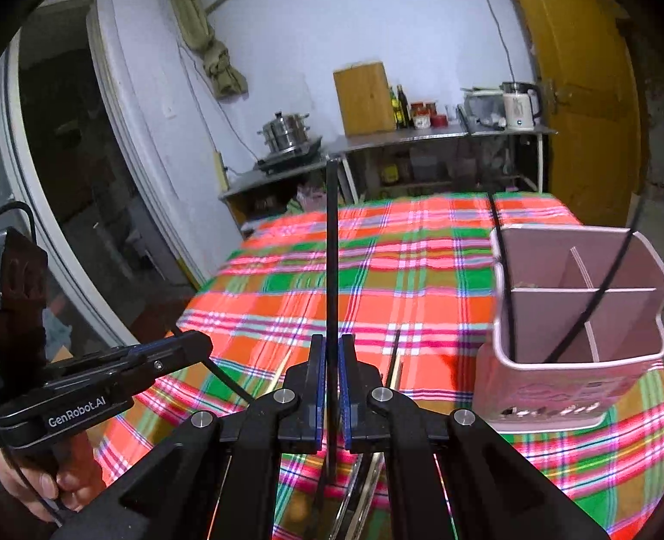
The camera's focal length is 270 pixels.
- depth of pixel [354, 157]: 131.4 cm
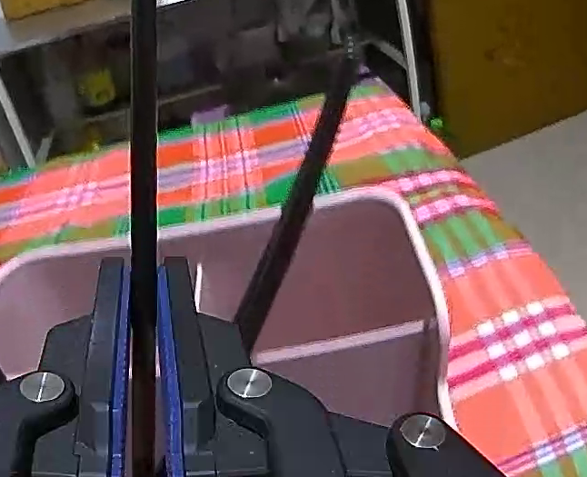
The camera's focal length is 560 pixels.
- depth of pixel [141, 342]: 10.6 cm
